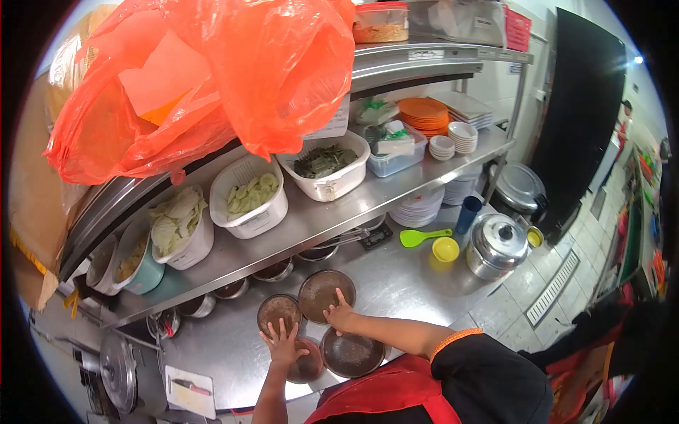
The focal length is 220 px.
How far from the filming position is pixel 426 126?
58.6cm

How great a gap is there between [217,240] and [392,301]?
1.923 ft

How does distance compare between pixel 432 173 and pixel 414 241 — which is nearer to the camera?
pixel 432 173

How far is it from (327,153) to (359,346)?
59.4 cm

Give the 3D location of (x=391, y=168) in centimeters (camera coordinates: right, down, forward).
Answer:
(12.6, -10.9, 54.1)

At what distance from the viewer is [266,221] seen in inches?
18.37

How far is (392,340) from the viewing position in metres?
0.421

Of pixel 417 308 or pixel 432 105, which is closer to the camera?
pixel 432 105

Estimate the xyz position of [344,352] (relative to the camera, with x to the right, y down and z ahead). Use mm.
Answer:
(8, 447, 585)

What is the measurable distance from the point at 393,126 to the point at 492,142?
1.282 ft

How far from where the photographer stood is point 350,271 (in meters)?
0.799

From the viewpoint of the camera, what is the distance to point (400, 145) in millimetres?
521

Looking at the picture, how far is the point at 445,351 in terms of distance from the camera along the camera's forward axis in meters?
0.293

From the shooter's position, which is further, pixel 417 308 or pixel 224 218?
pixel 417 308

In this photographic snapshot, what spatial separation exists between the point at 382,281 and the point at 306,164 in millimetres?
480

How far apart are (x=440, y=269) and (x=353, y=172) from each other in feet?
1.671

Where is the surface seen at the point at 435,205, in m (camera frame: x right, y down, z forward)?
(0.359, -0.024, 0.787)

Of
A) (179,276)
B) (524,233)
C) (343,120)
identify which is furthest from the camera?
(524,233)

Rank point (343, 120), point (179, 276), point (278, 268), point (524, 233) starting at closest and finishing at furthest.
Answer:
point (343, 120)
point (179, 276)
point (524, 233)
point (278, 268)

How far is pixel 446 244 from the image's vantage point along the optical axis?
733 mm

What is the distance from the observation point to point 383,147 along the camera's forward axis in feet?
1.754

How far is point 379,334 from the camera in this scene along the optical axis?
0.447m

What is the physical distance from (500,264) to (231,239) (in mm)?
800
